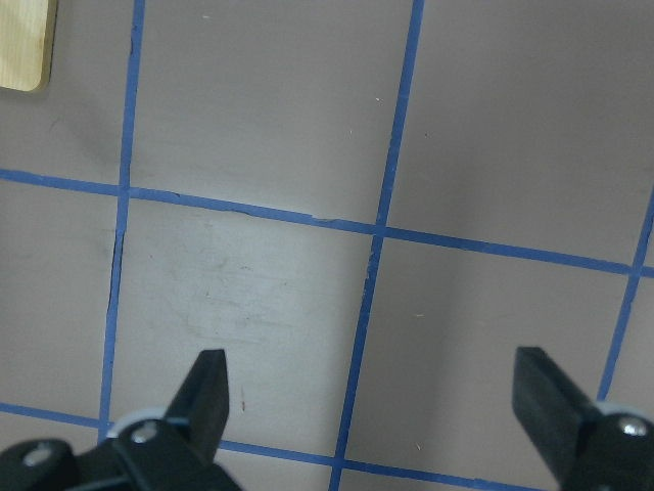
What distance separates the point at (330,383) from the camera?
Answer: ~465 mm.
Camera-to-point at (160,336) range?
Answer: ~463 mm.
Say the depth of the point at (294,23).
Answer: ~413 mm.
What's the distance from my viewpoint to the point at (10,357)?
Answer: ~471 mm.
